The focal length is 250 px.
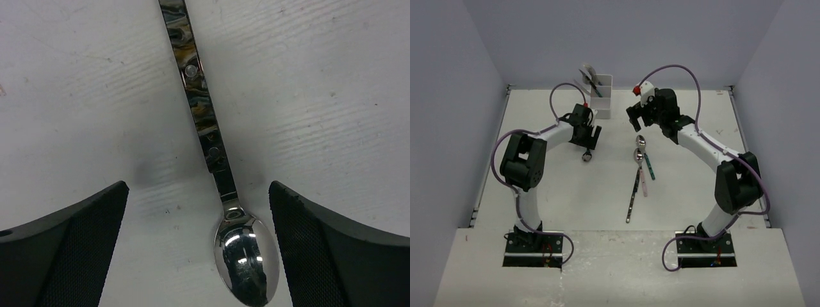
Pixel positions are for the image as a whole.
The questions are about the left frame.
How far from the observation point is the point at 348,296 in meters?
0.07

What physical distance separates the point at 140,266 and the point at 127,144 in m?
0.10

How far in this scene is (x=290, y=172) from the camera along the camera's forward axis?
0.16 m

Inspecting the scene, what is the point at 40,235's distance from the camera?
7.5cm

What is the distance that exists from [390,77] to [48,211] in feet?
0.76

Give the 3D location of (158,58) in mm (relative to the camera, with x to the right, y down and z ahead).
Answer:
(-28, -54, 138)

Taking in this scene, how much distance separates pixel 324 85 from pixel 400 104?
0.05 m

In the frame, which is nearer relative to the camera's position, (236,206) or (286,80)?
(286,80)

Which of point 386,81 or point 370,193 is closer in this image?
point 386,81

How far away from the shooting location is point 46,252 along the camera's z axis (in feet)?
0.25

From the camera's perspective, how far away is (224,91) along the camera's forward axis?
143 millimetres

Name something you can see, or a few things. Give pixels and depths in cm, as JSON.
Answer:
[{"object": "dark-handled spoon", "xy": [246, 264], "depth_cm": 16.2}]

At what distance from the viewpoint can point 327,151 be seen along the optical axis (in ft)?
0.50

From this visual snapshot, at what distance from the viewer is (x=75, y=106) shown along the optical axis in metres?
0.15

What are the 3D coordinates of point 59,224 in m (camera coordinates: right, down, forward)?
(-0.051, 0.024, 0.085)

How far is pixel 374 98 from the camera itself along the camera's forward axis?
5.59 inches

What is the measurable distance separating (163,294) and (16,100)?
17.3 cm

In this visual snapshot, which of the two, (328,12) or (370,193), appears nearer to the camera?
(328,12)
